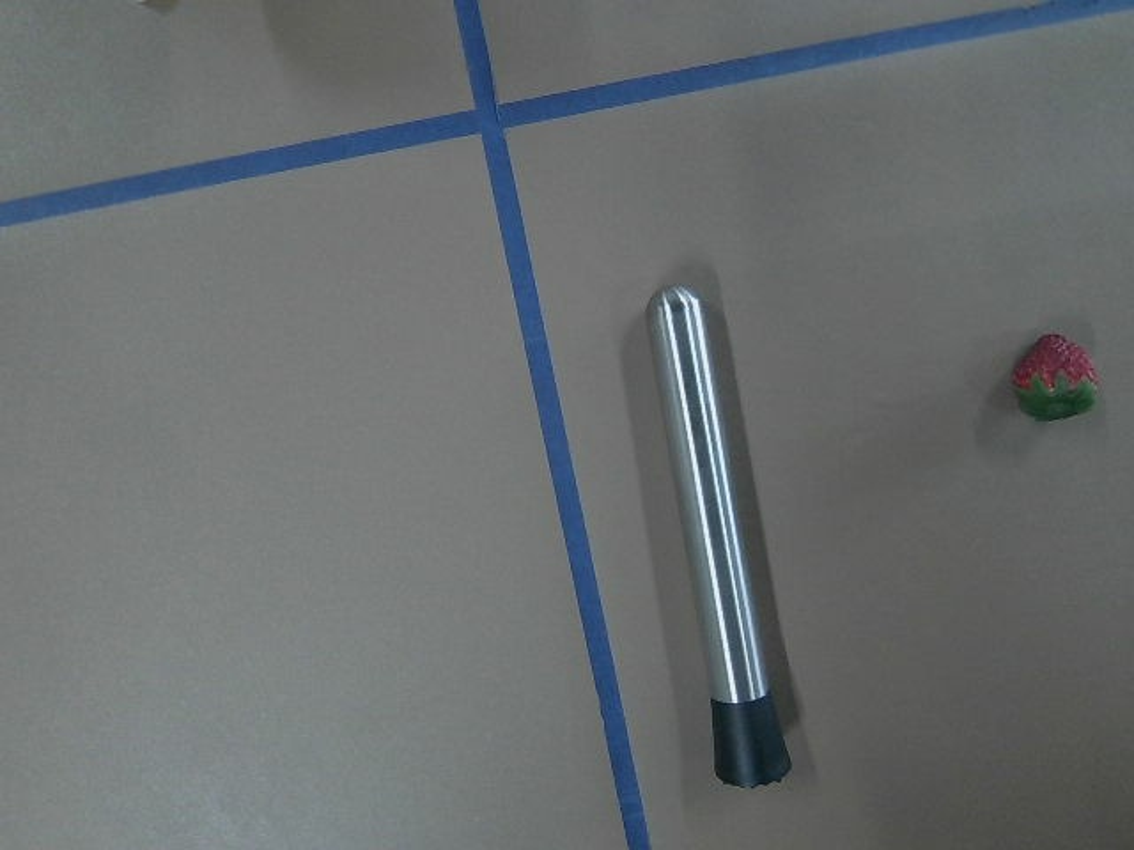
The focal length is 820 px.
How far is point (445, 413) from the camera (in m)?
0.349
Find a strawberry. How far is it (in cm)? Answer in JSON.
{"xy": [1053, 379], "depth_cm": 33.6}
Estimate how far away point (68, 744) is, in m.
0.351
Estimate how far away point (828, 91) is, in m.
0.348
